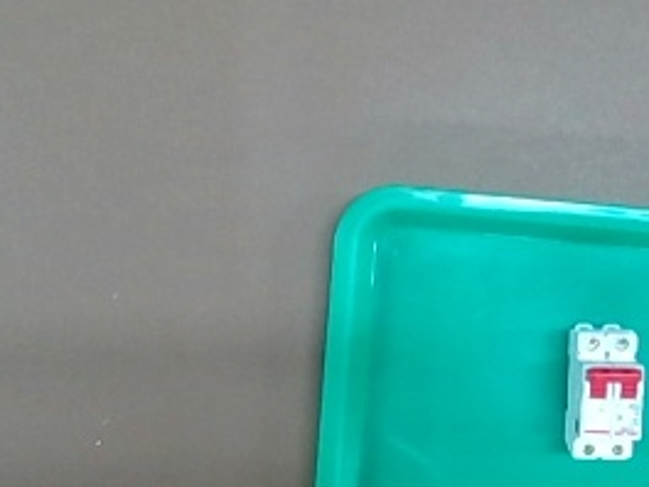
Determine whether point (524, 183) is located at a distance greater than 90 cm from the camera. (yes/no) -> No.
i need the depth for point (360, 111)
[centimeters] -> 60.3 cm.
How far back from the lens is point (119, 197)? [centimeters] -> 62.3 cm.
Looking at this photo, what's the depth of point (559, 180)? [centimeters] -> 58.9 cm.
